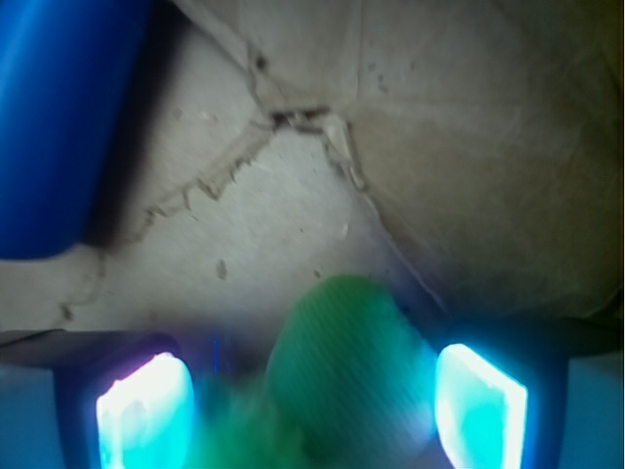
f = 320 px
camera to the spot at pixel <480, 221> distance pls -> 7.1 cm
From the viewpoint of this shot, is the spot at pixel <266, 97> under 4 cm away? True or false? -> false
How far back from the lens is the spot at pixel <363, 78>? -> 7.3 cm
